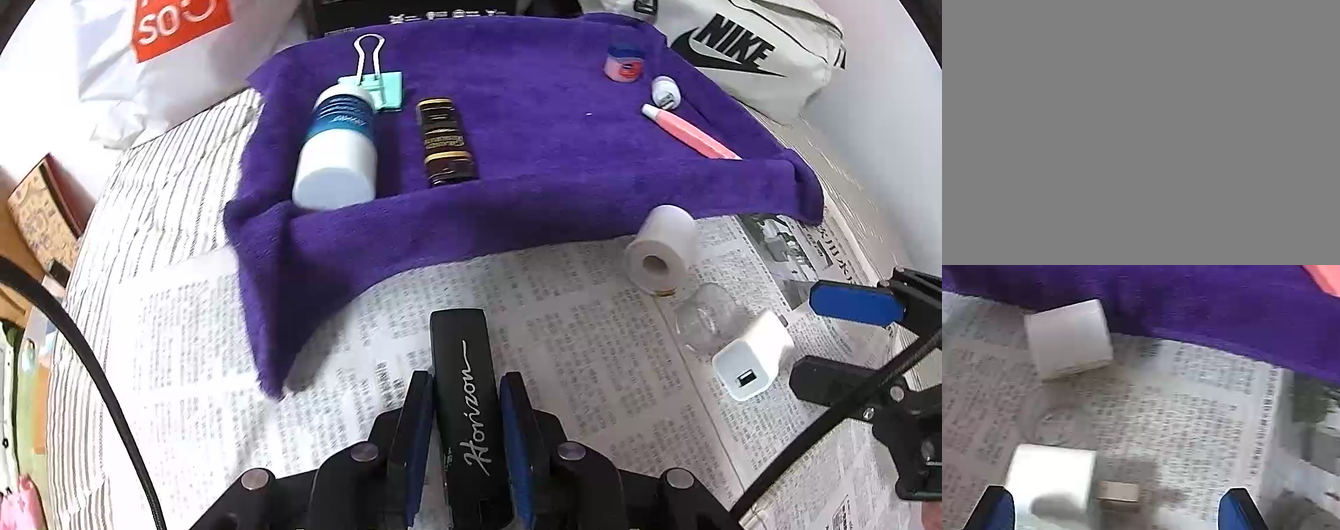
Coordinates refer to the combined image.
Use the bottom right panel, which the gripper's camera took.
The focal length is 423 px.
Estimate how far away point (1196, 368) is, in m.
0.179
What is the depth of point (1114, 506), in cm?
14.3
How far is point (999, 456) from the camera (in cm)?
17.1
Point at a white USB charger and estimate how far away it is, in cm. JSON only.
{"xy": [1050, 484], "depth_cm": 13.4}
